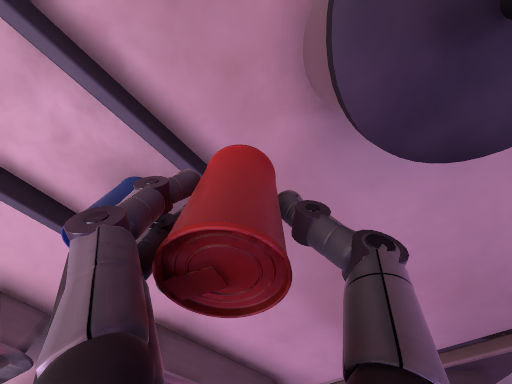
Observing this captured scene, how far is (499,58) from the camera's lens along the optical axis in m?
0.08

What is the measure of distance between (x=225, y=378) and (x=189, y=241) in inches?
22.63

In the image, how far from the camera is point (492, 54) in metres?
0.08

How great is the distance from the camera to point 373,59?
0.08 m

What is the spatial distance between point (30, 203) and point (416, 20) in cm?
39.3

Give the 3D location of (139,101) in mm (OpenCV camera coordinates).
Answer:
(-122, -95, 209)

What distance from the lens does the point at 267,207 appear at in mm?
86

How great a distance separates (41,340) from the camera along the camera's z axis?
47.4 cm

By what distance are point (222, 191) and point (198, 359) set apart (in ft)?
1.74

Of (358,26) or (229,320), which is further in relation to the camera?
(229,320)

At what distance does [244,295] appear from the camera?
0.09 m

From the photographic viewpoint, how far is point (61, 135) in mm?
228

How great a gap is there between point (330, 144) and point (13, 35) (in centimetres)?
32.4

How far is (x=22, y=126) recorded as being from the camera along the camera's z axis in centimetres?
22.3

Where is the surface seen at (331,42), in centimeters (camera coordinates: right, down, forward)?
(3.2, -6.4, 8.4)

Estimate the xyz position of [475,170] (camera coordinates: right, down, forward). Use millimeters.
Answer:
(267, -26, 241)

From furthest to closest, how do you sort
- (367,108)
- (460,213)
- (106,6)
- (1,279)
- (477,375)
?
(477,375) → (1,279) → (460,213) → (106,6) → (367,108)

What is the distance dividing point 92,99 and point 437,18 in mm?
277

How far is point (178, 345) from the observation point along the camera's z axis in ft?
1.41

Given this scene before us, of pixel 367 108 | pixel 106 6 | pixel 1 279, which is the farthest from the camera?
pixel 1 279

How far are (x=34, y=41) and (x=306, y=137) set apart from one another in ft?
0.82

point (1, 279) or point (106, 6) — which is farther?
point (1, 279)
